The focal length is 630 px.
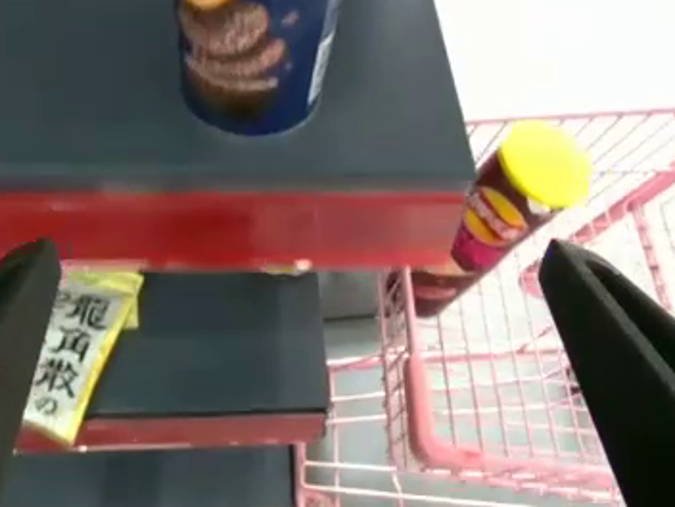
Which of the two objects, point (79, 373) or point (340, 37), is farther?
point (79, 373)

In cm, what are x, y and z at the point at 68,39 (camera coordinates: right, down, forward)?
(-13.3, -10.6, 30.0)

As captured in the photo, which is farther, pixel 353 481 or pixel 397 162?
pixel 353 481

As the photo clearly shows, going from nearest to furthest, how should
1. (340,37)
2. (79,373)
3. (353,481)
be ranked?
(340,37), (79,373), (353,481)

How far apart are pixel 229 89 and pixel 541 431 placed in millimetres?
1138

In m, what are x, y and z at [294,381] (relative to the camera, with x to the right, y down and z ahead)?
(-0.047, 0.137, 0.668)

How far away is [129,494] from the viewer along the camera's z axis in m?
0.943

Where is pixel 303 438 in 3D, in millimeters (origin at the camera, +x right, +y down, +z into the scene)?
(-37, 200, 672)

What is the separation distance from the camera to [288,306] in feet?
2.328

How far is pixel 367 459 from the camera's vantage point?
1.137 metres

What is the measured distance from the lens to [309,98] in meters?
0.277

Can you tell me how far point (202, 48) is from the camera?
0.245 metres

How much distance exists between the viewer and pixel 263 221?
282 millimetres

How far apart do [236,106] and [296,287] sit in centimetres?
47.4

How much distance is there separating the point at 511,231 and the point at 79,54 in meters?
0.325

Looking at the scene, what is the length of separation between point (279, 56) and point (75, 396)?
47.8 cm

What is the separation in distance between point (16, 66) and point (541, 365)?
1146 mm

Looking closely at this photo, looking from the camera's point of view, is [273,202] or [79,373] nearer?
[273,202]

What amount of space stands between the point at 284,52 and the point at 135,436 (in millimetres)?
509

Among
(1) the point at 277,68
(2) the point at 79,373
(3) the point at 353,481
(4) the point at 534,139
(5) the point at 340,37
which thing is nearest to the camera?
(1) the point at 277,68

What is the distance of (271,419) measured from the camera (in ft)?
2.113

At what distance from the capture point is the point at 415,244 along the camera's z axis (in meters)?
0.304

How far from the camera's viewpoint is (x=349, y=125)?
0.297 m
